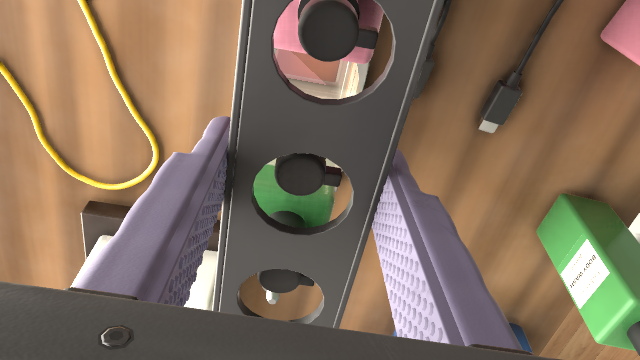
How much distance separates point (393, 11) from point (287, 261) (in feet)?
0.342

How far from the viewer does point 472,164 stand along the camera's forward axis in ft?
1.238

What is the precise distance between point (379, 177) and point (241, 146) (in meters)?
0.050

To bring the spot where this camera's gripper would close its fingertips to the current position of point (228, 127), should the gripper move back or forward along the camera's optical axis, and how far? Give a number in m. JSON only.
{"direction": "back", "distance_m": 0.019}

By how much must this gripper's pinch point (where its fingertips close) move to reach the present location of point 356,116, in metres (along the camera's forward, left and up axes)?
(-0.047, -0.019, 0.011)

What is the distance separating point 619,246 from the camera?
342 millimetres

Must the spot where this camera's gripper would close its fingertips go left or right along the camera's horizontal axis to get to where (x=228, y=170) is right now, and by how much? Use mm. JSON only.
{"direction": "left", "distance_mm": 26}

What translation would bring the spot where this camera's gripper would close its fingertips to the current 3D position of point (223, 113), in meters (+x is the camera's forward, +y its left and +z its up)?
(0.148, 0.063, 0.039)

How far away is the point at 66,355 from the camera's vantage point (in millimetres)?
64

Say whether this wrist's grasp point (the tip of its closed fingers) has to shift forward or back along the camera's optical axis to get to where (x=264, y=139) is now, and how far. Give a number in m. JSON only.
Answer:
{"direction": "back", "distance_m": 0.042}

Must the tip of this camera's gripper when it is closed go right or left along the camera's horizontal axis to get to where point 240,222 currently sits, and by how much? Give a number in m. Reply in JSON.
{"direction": "left", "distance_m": 0.024}

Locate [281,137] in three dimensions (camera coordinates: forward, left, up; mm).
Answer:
(165, 13, 14)

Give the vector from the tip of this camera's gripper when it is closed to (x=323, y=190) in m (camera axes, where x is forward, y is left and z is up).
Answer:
(0.035, -0.008, -0.015)

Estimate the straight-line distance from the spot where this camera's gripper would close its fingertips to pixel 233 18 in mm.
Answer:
153

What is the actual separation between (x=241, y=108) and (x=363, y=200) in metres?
0.055

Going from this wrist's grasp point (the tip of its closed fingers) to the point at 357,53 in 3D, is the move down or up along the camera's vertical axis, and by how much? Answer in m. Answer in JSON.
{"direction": "up", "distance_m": 0.041}

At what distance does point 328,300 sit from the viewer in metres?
0.210

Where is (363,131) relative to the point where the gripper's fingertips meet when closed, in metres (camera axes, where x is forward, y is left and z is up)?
(-0.044, -0.021, 0.007)

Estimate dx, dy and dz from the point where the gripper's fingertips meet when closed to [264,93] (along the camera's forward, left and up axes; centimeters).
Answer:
(-5.1, 1.1, 1.8)

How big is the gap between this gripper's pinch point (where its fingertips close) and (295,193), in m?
0.022
